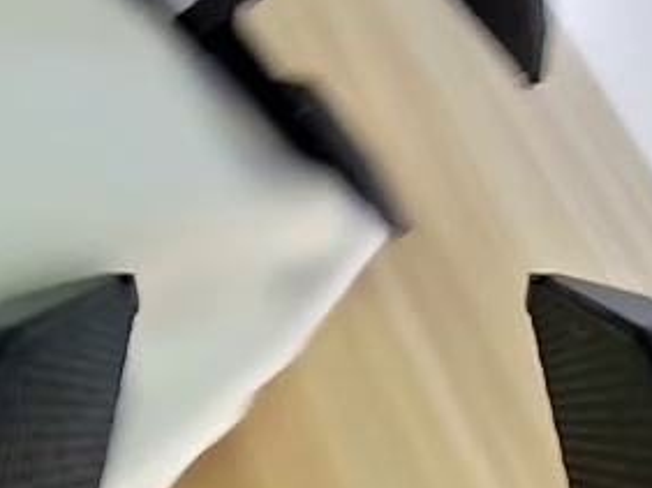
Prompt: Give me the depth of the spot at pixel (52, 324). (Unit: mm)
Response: approximately 74 mm

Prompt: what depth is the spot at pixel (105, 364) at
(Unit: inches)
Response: approximately 3.6 in

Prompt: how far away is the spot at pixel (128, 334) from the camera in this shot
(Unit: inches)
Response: approximately 3.9 in

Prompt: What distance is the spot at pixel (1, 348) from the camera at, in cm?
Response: approximately 6.5 cm

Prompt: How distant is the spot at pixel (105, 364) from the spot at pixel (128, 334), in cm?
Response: approximately 0.9 cm

